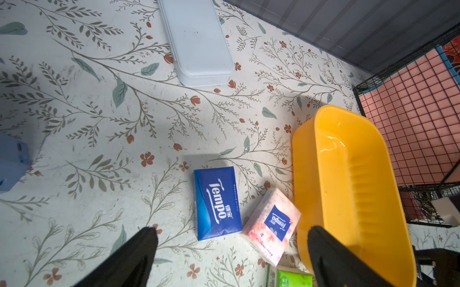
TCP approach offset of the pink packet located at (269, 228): 0.07 meters
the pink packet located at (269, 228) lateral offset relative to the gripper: 0.05 meters to the right
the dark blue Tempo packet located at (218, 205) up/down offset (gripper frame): 0.06 meters down
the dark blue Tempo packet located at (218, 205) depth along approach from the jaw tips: 0.07 meters
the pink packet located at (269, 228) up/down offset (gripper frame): 0.09 meters down
